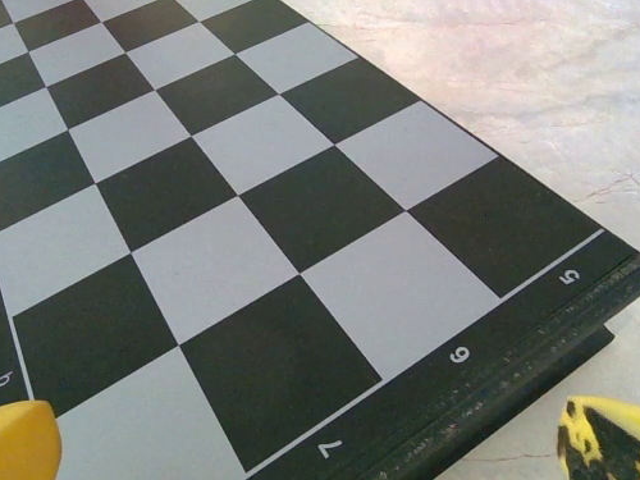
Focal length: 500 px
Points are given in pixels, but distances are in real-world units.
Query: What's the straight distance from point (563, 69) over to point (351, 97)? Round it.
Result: About 13 cm, straight-line.
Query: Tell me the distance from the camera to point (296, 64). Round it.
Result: I'd say 22 cm.
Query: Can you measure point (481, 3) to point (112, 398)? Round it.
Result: approx 30 cm
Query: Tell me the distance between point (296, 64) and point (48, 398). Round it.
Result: About 16 cm.
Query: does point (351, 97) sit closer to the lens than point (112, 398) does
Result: no
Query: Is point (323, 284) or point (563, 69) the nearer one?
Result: Point (323, 284) is nearer the lens.
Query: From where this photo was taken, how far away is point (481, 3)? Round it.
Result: Looks like 31 cm.
